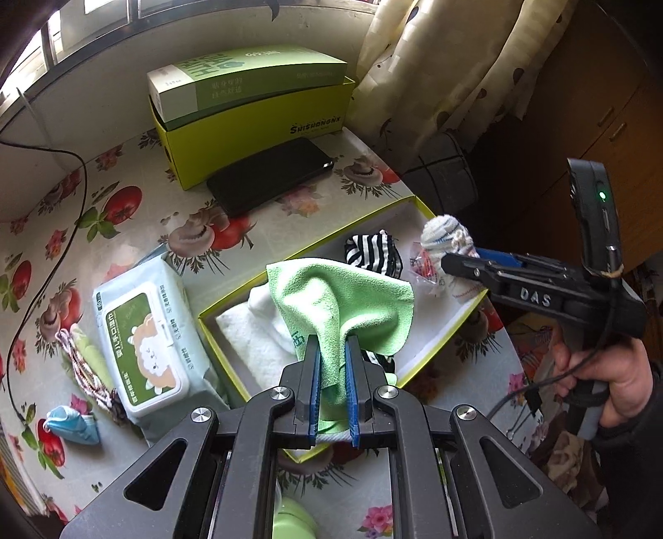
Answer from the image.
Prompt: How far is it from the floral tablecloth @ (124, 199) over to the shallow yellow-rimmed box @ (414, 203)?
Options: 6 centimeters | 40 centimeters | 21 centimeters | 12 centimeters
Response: 40 centimeters

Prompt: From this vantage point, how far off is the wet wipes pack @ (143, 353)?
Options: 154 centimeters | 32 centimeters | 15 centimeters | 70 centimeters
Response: 15 centimeters

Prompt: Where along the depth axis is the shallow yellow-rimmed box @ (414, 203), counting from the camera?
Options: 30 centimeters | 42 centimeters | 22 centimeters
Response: 30 centimeters

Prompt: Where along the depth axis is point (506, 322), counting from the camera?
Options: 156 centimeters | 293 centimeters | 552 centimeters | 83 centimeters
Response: 83 centimeters

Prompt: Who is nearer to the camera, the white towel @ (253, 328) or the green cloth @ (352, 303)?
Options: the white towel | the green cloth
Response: the green cloth

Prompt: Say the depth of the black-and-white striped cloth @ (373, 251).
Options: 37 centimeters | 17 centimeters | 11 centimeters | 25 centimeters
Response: 25 centimeters

